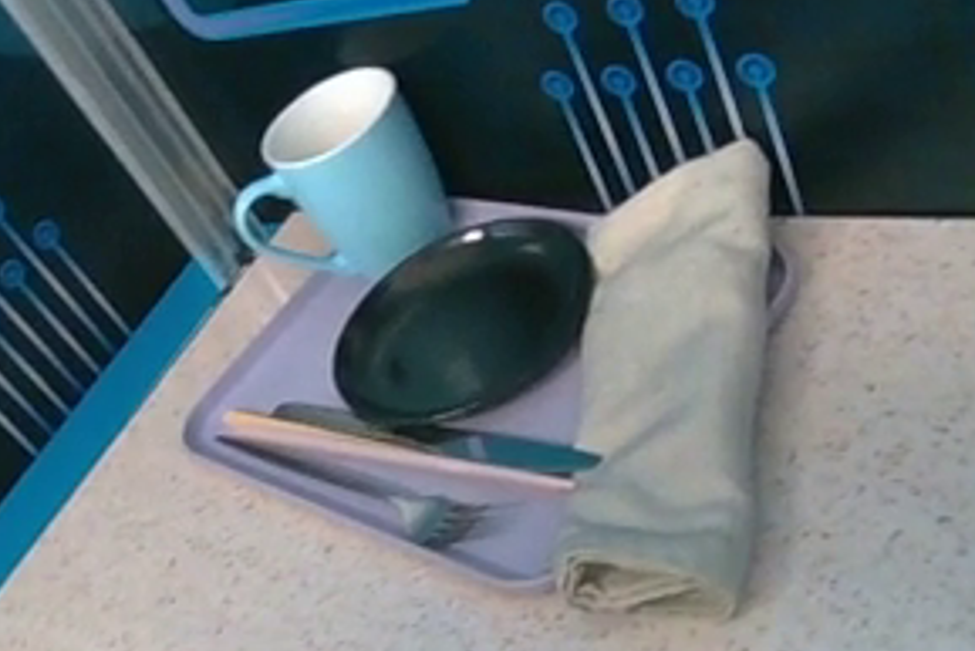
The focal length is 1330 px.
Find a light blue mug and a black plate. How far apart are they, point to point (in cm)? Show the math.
Light blue mug: at (355, 166), depth ≈ 72.0 cm
Black plate: at (470, 322), depth ≈ 71.5 cm
Difference in the image plane ≈ 10.5 cm
Depth difference = 72.0 - 71.5 = 0.5 cm
Distance = √(difference in the image plane² + depth difference²) = √(10.5² + 0.5²) = 10.5 cm
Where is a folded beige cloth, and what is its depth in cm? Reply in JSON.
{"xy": [676, 386], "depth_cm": 58.2}
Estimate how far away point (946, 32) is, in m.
0.541
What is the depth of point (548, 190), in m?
0.754
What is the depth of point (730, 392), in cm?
56.3
